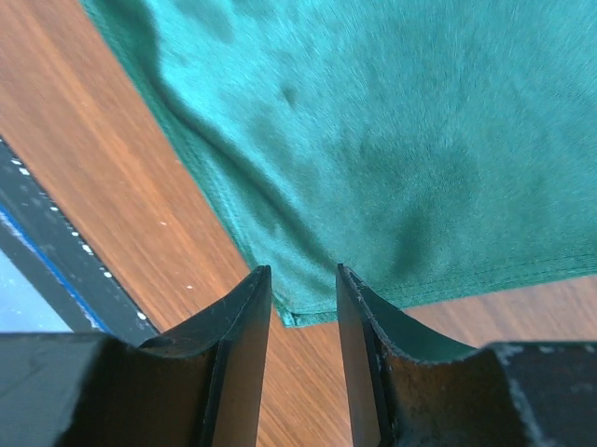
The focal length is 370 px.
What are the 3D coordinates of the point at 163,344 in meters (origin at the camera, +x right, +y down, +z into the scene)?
(-0.028, 0.023, 0.071)

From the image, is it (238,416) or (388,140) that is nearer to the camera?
(238,416)

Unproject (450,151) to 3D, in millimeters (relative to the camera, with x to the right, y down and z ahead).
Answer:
(55, -30, 138)

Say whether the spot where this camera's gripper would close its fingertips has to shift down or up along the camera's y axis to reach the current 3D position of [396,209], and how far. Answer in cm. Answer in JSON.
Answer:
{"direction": "up", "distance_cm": 2.6}

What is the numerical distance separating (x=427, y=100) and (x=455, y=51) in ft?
0.058

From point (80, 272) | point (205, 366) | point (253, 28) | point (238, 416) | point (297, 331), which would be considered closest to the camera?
point (205, 366)

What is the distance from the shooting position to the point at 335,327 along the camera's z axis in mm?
212

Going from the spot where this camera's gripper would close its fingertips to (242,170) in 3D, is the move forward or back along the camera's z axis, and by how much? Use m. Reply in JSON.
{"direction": "forward", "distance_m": 0.031}

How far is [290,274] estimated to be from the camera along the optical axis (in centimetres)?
20.3

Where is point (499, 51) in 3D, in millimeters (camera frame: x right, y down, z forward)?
(62, -57, 117)

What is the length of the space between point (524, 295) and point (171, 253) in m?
0.200

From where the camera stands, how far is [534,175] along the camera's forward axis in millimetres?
131

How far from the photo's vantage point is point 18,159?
0.255 meters

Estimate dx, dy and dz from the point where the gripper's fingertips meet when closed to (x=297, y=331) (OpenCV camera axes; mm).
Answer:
(-4, 46, 78)

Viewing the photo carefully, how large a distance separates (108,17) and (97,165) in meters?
0.090

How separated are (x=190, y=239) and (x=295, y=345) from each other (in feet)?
0.306

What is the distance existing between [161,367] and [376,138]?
0.125 m

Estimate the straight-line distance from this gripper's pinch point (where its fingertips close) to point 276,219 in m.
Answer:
0.046

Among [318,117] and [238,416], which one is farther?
[318,117]

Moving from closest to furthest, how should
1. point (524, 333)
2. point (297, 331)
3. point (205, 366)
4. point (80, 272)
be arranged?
point (205, 366) < point (524, 333) < point (297, 331) < point (80, 272)

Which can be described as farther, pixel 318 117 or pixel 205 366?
pixel 318 117

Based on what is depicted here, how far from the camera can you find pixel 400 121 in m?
0.140

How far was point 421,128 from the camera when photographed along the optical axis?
0.138 meters

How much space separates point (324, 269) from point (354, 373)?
9.9cm

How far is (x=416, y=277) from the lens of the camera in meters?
0.172

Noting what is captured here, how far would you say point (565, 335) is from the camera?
0.514 ft

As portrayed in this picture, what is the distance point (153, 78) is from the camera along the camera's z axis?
0.571ft
